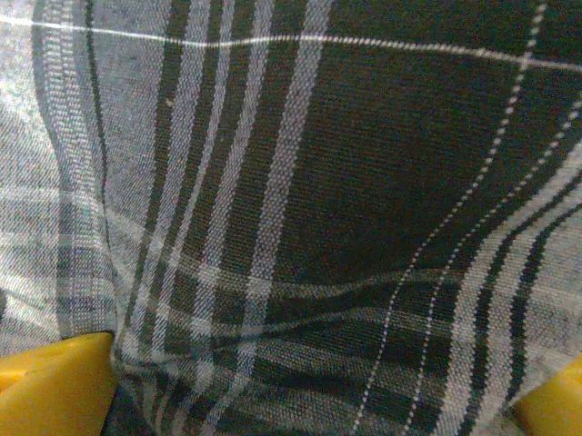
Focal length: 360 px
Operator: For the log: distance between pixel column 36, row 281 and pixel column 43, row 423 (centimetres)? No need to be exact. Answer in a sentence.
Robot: The real-world distance between pixel column 36, row 281 and pixel column 43, row 423 is approximately 4 centimetres.
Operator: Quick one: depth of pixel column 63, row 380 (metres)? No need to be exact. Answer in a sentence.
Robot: The camera sees pixel column 63, row 380 at a depth of 0.07 metres.
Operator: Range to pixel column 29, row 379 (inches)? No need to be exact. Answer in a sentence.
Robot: The camera is separated from pixel column 29, row 379 by 3 inches.
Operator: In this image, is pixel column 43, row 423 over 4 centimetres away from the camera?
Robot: Yes
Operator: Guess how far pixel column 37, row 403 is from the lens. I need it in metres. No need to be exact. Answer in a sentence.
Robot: The camera sees pixel column 37, row 403 at a depth of 0.07 metres.
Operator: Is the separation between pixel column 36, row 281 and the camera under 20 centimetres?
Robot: Yes
